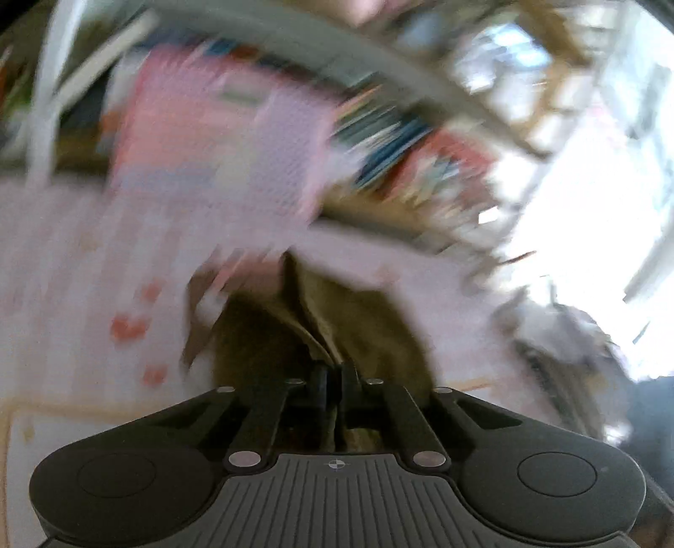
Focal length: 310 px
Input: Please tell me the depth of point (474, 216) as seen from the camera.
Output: approx. 65.4 centimetres
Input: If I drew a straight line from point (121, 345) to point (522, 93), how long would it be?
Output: approx. 70.0 centimetres
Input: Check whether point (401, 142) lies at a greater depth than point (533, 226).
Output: nope
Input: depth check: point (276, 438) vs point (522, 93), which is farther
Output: point (522, 93)
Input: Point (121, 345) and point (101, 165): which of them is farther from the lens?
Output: point (101, 165)
